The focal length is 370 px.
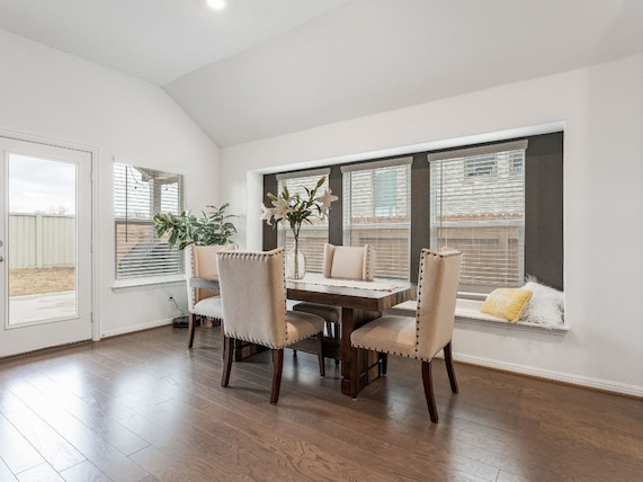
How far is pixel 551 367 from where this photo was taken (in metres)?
2.84

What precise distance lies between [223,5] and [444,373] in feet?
11.5

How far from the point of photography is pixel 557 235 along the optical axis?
3.14 m

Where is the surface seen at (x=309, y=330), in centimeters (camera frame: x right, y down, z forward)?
(-9, 67, 276)

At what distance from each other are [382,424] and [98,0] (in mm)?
3786

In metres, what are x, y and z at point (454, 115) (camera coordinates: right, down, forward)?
(1.21, -1.14, 3.33)

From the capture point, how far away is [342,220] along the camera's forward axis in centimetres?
456

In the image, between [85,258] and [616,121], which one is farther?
[85,258]

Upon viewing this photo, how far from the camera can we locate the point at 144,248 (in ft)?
15.0

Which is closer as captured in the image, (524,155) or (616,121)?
(616,121)

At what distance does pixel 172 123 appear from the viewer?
15.8 ft

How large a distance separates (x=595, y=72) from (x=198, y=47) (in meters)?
3.49

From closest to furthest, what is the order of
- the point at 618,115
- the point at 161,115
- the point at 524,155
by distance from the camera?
the point at 618,115 → the point at 524,155 → the point at 161,115

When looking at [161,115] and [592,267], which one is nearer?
[592,267]

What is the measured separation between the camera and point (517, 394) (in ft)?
8.51

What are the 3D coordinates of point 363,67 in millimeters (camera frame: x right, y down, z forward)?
(389, -1612, 3420)

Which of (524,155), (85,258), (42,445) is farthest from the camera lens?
(85,258)

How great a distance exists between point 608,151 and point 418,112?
1585 millimetres

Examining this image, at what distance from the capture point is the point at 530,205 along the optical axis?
3.27 metres

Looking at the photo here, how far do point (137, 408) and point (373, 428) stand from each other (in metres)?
1.52

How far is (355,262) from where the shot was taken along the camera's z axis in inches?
141

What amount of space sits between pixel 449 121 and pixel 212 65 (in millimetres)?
2637

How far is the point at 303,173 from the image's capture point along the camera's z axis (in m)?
4.89
